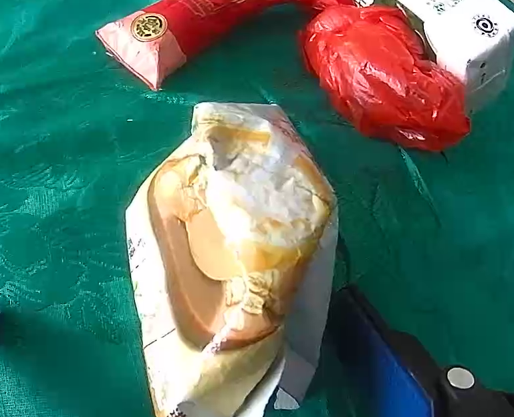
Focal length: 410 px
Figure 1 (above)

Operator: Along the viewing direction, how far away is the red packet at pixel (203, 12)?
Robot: 6.0 inches
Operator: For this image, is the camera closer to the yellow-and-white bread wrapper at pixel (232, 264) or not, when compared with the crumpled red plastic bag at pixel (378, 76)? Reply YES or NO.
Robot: YES
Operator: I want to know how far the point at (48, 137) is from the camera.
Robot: 5.2 inches
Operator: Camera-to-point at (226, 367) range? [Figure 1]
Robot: 2.8 inches
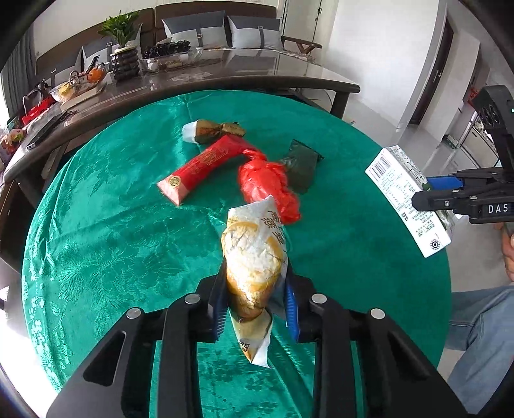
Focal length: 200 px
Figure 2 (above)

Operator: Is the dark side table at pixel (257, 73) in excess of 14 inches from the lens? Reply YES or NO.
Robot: YES
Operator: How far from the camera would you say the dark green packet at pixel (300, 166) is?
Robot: 9.5 inches
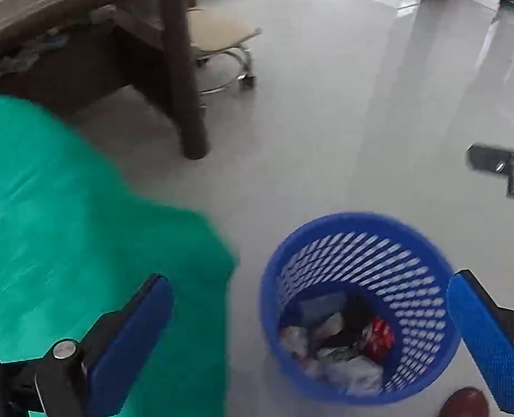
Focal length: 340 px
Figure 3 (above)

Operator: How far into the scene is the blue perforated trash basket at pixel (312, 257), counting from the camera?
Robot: 18.3 inches
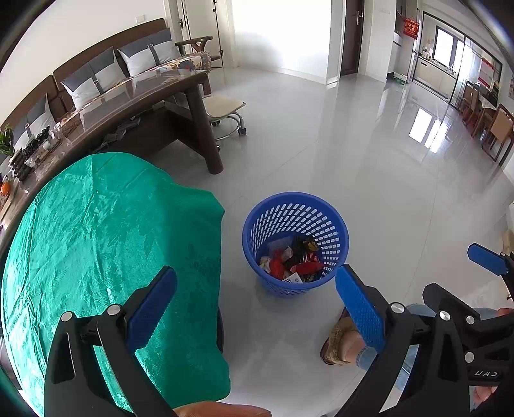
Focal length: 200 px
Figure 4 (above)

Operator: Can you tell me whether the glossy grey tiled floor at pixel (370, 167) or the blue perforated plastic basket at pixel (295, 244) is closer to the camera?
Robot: the blue perforated plastic basket
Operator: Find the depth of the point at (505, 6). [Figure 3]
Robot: 97.6 inches
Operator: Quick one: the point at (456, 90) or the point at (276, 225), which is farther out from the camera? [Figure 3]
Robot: the point at (456, 90)
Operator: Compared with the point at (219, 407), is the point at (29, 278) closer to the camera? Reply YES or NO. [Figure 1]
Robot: NO
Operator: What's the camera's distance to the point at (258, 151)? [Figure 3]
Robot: 34.2 inches
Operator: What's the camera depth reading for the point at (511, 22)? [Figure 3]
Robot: 80.3 inches
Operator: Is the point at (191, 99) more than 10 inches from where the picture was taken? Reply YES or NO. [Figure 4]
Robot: YES
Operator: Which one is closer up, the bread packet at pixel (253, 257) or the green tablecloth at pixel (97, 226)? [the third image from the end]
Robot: the bread packet
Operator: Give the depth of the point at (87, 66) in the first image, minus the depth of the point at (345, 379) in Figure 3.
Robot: -10.8 inches
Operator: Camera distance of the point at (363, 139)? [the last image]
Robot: 42.9 inches
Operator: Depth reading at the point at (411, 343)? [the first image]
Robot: 3.5 inches
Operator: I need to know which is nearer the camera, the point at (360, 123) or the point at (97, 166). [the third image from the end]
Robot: the point at (97, 166)
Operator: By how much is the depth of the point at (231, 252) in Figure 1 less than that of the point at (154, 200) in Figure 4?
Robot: 6.9 inches
